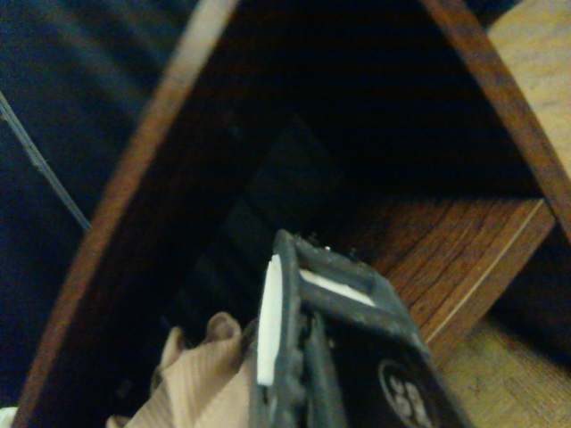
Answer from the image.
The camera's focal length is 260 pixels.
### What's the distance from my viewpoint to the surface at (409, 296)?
It's 15.1 centimetres away.

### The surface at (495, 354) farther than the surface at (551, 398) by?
Approximately 4.0 centimetres.

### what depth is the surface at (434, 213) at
Close to 17.7 centimetres.

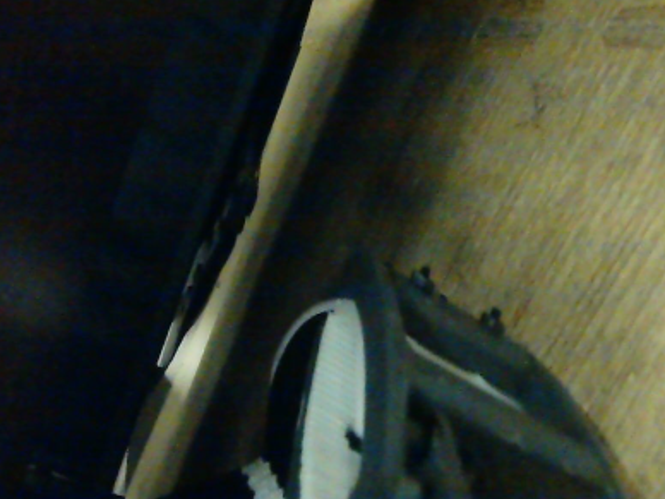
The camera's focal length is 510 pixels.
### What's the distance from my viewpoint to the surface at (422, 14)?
It's 19.5 centimetres away.

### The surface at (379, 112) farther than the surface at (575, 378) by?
Approximately 11.3 centimetres.

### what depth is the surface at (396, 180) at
Close to 17.0 centimetres.

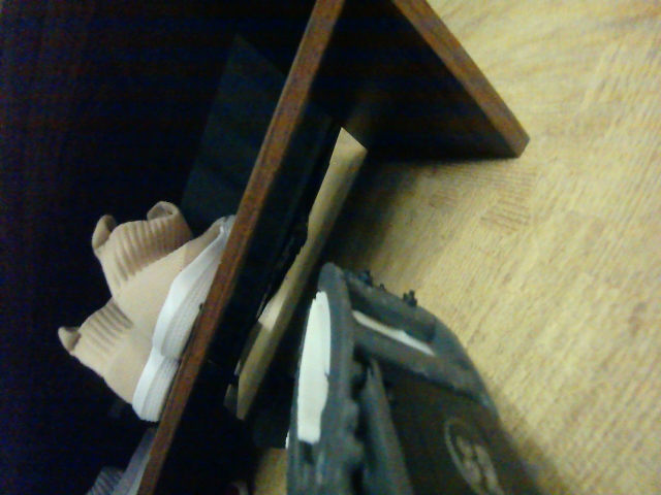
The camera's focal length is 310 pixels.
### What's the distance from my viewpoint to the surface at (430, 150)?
It's 24.3 centimetres away.

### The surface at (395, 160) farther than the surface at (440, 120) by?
Approximately 12.2 centimetres.

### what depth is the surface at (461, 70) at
Close to 14.1 centimetres.

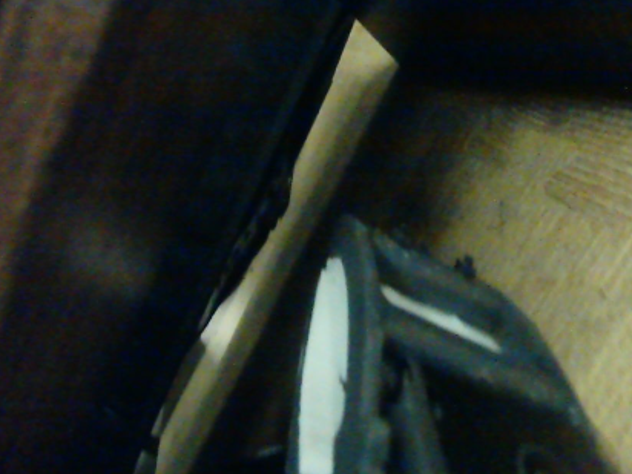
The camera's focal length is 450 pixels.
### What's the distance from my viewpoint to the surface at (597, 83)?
It's 14.1 centimetres away.

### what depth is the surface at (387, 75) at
Close to 30.1 centimetres.

